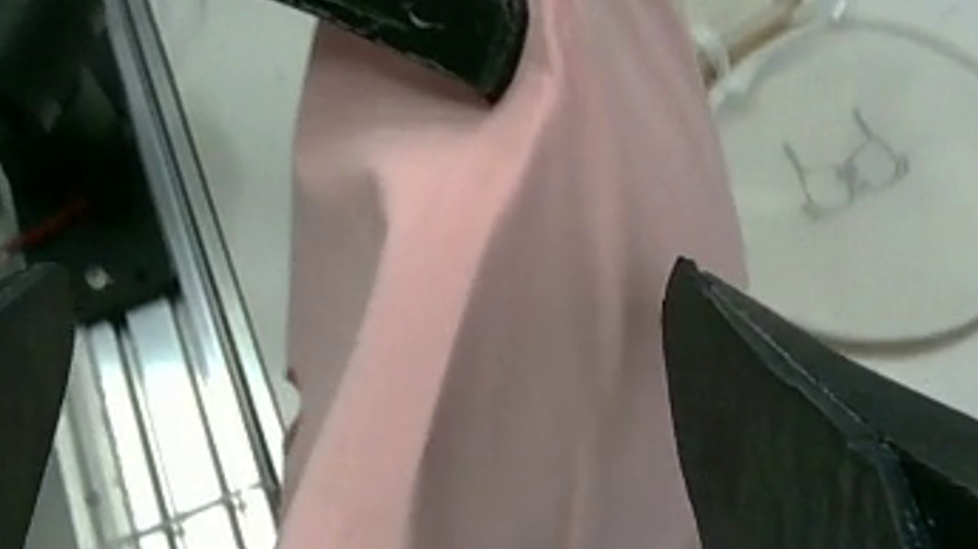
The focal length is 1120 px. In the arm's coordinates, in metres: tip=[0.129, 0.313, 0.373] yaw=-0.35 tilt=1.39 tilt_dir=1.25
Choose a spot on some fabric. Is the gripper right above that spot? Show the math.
Fabric: at (487, 527)
Spot straight below the gripper: (360, 292)
Offset right in the image ≈ 0.014 m
Offset up in the image ≈ -0.028 m
Image right, in the arm's axes = (cos(yaw), sin(yaw)) = (cos(-0.35), sin(-0.35)) = (0.939, -0.343)
Image up, in the arm's axes = (-sin(yaw), cos(yaw)) = (0.343, 0.939)
Move = offset right · image right + offset up · image up = 0.014 · (0.939, -0.343) + (-0.028) · (0.343, 0.939) = (0.004, -0.031) m
Goal = tip + move = (0.129, 0.313) + (0.004, -0.031) = (0.133, 0.282) m
Distance to move = √(0.004² + (-0.031)²) = 0.031 m
Lined up (within 0.02 m)? 0.031 ≥ 0.02, so no
